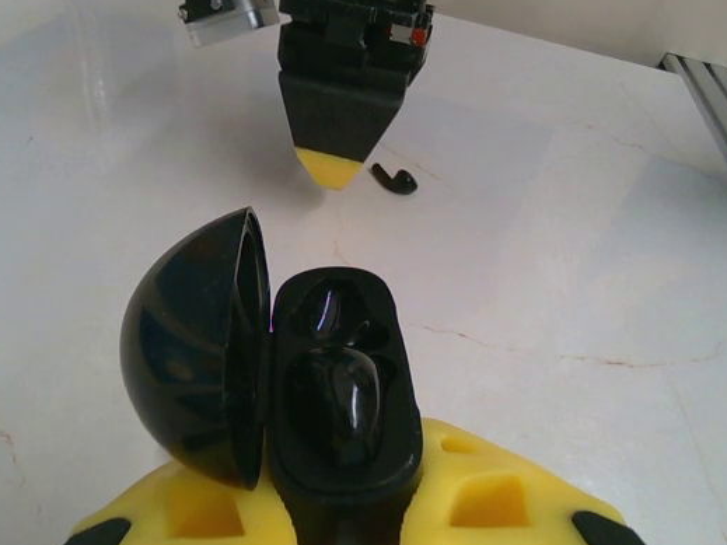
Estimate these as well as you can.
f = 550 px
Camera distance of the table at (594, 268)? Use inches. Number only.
12.6
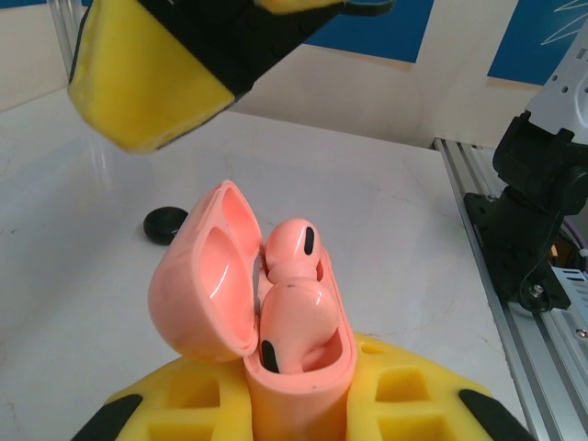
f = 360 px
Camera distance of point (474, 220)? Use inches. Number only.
18.4
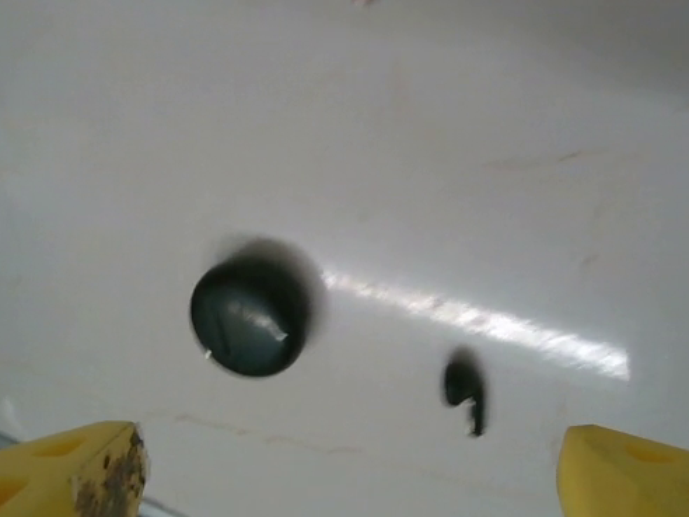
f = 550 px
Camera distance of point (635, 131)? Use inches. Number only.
6.4
